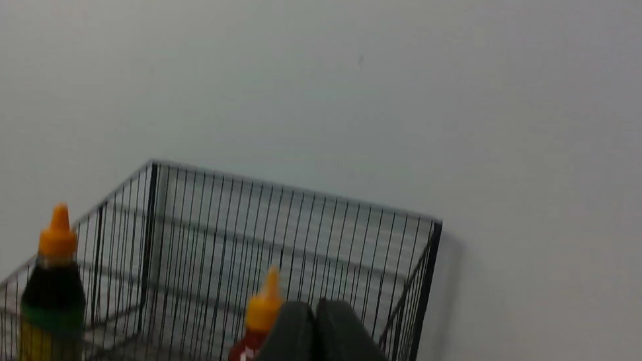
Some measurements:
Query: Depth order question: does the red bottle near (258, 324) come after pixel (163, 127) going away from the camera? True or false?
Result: false
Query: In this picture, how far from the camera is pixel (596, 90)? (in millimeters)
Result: 526 mm
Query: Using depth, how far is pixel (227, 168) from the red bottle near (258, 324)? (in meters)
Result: 0.24 m
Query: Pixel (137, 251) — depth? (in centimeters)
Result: 75 cm
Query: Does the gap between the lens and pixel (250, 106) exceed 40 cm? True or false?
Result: true
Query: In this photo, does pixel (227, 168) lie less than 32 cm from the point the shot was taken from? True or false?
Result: false
